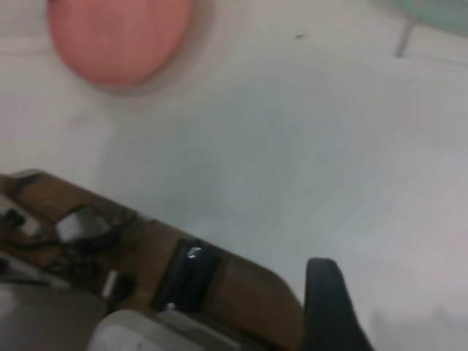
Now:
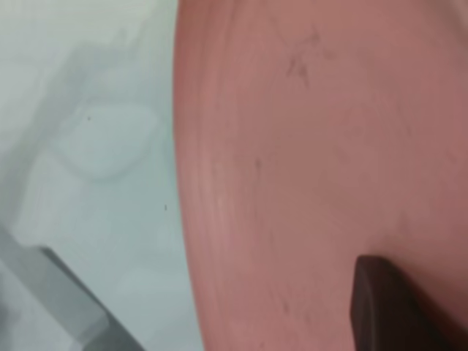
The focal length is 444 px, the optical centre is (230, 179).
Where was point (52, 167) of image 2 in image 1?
[30, 105]
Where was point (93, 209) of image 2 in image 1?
[84, 132]
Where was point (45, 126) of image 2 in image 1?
[17, 73]
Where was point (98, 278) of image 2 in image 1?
[97, 181]
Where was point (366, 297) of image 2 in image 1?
on the gripper
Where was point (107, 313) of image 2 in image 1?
[110, 203]
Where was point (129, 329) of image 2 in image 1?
[135, 209]
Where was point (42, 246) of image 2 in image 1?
[27, 168]
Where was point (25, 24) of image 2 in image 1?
out of view
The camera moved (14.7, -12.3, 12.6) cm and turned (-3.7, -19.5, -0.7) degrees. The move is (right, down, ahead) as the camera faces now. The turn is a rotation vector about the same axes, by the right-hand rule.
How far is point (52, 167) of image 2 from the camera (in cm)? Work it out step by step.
Match in image 1: (30, 105)
Lens distortion: small
Corrected for the turn = (30, 105) rotated by (3.7, 19.5, 0.7) degrees = (193, 81)
Shift in x = 193 − 52 = 141 px
Pixels from centre = 193 − 230 = -37 px
Depth = (focal length × move right − pixels from centre × move ahead) ÷ shift = (444 × 14.7 − (-37) × 12.6) ÷ 141 = (6526.8 − (-466.2)) ÷ 141 = 6993 ÷ 141 = 49.6 cm
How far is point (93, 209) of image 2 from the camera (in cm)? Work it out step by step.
Match in image 1: (84, 132)
Lens distortion: small
Corrected for the turn = (84, 132) rotated by (3.7, 19.5, 0.7) degrees = (240, 105)
Shift in x = 240 − 93 = 147 px
Pixels from centre = 240 − 230 = 10 px
Depth = (focal length × move right − pixels from centre × move ahead) ÷ shift = (444 × 14.7 − 10 × 12.6) ÷ 147 = (6526.8 − 126) ÷ 147 = 6400.8 ÷ 147 = 43.5 cm
